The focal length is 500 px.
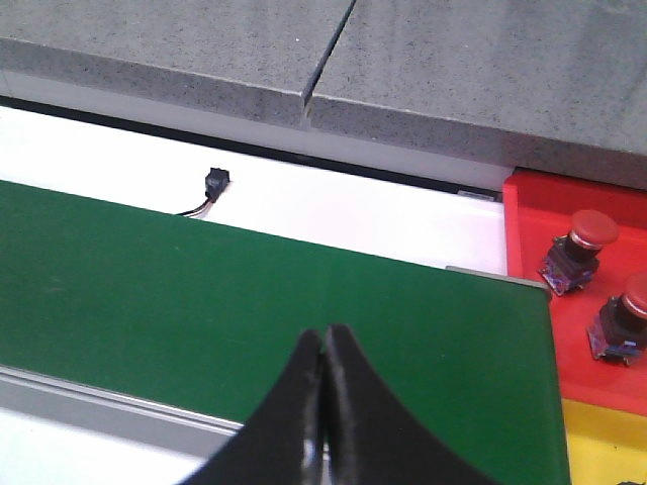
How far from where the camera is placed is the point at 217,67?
52.4 centimetres

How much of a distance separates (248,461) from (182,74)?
50.5 centimetres

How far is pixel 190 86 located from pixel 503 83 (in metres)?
0.332

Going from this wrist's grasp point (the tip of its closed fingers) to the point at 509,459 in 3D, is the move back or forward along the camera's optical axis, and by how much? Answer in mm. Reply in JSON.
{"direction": "forward", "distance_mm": 170}

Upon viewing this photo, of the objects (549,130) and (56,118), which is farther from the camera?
(56,118)

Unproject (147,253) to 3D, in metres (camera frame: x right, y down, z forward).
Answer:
(-0.129, 0.016, 0.374)

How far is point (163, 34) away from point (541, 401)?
20.48 inches

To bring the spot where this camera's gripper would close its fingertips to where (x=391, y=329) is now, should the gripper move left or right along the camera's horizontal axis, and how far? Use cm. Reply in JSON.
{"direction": "right", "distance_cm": 4.6}

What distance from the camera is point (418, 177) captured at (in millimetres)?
559

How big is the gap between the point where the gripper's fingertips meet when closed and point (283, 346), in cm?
21.8

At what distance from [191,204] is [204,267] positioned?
0.163 m

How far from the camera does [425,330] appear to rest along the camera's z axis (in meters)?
0.342

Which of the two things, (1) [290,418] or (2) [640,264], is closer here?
(1) [290,418]

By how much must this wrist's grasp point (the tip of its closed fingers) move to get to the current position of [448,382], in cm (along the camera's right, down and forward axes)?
(7.8, 6.4, 20.1)

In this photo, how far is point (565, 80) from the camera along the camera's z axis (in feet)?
1.800

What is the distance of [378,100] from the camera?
1.627 feet

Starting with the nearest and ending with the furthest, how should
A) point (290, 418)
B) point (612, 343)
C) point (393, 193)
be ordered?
point (290, 418) < point (612, 343) < point (393, 193)

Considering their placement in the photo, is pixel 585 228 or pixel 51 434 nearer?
pixel 51 434

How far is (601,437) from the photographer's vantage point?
1.190 ft

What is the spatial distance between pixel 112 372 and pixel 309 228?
0.241 meters

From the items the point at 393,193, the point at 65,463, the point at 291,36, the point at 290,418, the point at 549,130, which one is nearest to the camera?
the point at 290,418

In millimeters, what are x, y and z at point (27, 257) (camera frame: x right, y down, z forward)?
(-213, 19, 366)

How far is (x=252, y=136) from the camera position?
0.566 metres

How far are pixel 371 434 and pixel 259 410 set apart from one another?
0.019 m

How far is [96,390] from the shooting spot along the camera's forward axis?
0.986 ft

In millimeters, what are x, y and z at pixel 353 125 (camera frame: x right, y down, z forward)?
(34, -108, 509)

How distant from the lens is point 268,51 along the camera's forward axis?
556mm
